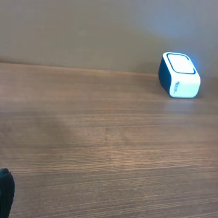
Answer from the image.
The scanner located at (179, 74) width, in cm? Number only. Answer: 11.4
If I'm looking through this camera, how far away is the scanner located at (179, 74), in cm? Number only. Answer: 51.2
